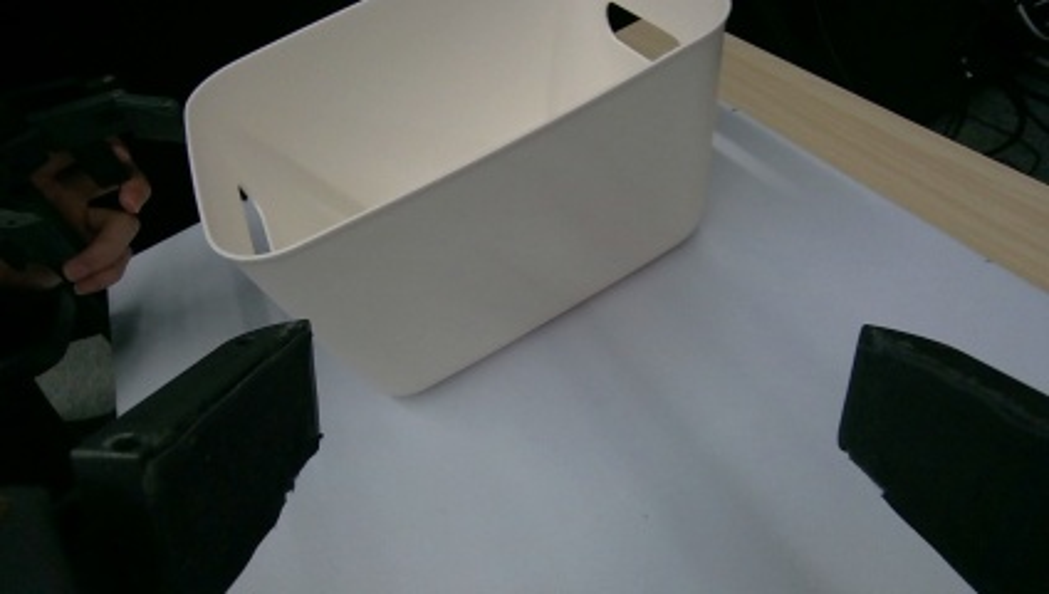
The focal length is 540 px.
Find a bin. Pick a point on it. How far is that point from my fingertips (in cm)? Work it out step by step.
Where the fingertips would meet: pixel (566, 328), depth ≈ 11.2 cm
Bin: pixel (471, 186), depth ≈ 22.4 cm
Ahead = object depth − fingertip depth = 22.4 − 11.2 = 11.2 cm
Right of the fingertips ≈ -3.1 cm
Down from the fingertips ≈ -5.2 cm
Straight-line distance = √(ahead² + right² + down²) = √(11.2² + (-3.1)² + (-5.2)²) = 12.7 cm
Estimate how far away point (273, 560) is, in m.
0.287
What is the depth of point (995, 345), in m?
0.276
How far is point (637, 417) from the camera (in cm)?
29.2
